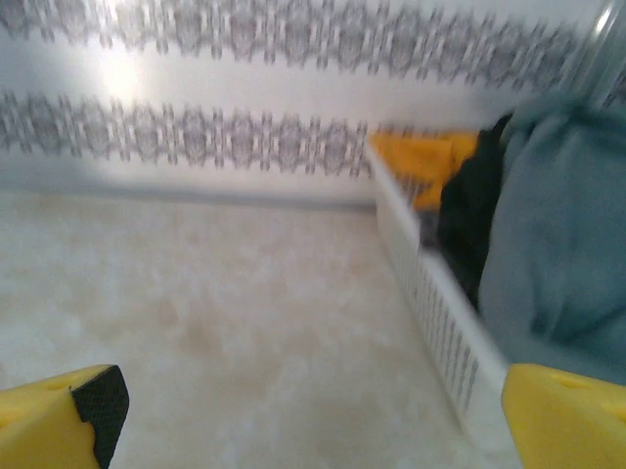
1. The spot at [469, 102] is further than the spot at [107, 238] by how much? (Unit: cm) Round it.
6cm
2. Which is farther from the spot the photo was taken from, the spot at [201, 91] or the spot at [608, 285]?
the spot at [201, 91]
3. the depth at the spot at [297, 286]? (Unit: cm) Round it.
38cm
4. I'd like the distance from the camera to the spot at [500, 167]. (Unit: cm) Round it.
31cm
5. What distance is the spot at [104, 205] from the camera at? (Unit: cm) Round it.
46cm
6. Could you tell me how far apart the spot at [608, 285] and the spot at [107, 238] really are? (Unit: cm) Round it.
43cm
